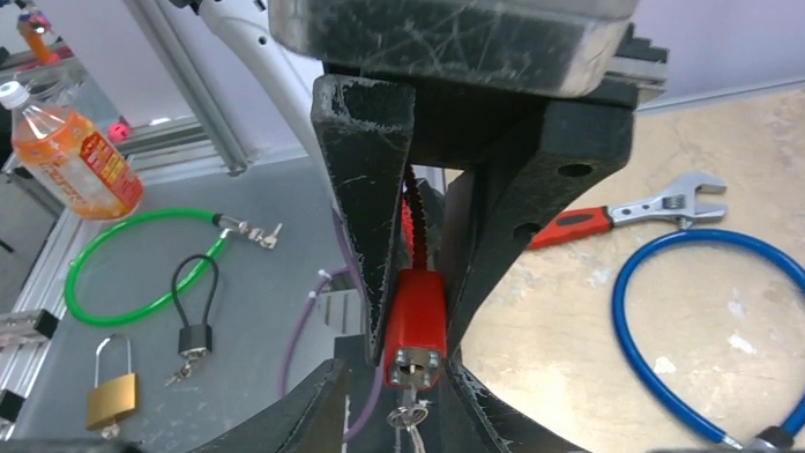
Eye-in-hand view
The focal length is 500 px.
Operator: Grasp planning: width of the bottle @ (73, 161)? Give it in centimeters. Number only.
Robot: 10.3
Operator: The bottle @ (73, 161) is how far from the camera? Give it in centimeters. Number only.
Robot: 63.3
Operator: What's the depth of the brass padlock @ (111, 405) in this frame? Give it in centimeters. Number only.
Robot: 52.9
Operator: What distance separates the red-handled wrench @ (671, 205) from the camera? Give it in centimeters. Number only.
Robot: 52.7
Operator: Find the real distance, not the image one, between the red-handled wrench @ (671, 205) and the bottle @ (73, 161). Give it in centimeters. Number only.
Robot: 71.5
